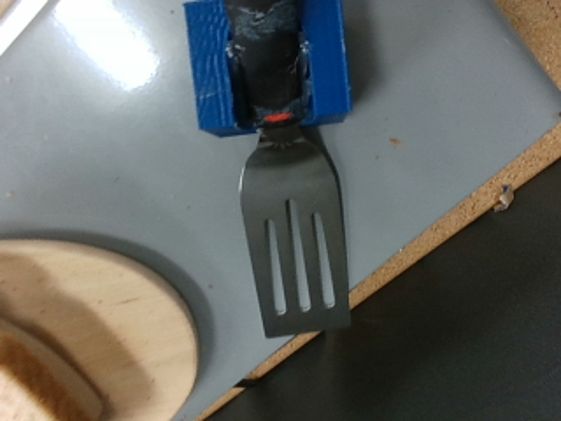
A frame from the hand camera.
How far away from the viewer does pixel (267, 97) sit? Reply in plain English.

From the viewpoint of this photo, pixel (267, 97) is 178 mm away.

How far away from the viewer does pixel (391, 292) sit? Reply in plain English.

From the viewpoint of this photo, pixel (391, 292) is 512 mm away.

How far away from the viewer does pixel (23, 144) sit? Reply in plain English.

From the viewpoint of this photo, pixel (23, 144) is 223 mm away.

How far away from the viewer does pixel (123, 335) sit? Reply in plain English.

From the viewpoint of this photo, pixel (123, 335) is 234 mm away.

How far away from the viewer does pixel (234, 46) sit? Reply in plain English.

From the viewpoint of this photo, pixel (234, 46) is 168 mm away.

